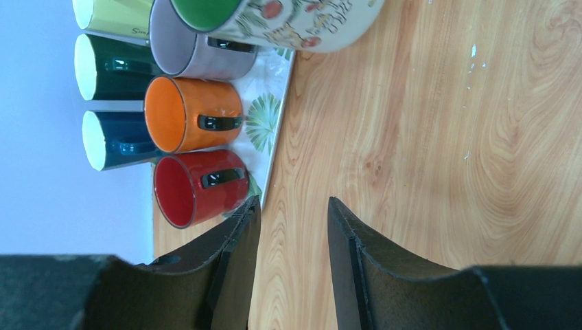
Input: If the gripper shifted slightly left, as seen from its camera, would its distance to the dark blue mug become smaller or larger?
1. larger
2. smaller
Output: 2. smaller
Input: Is the gripper's horizontal pixel coordinate larger or smaller than the dark blue mug's, when x is measured from the right edge of the camera image?
1. smaller
2. larger
Output: 1. smaller
